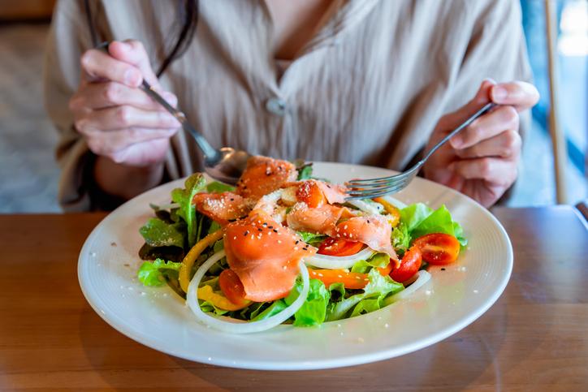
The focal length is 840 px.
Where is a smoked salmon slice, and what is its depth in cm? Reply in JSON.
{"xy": [264, 256], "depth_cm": 54.7}
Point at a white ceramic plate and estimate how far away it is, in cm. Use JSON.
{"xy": [289, 342], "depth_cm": 51.8}
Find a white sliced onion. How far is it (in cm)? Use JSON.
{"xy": [239, 323], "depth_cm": 53.8}
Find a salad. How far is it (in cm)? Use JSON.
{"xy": [291, 249], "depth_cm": 55.3}
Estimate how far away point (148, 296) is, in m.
0.568
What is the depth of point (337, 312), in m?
0.565
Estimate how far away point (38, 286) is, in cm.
65.0
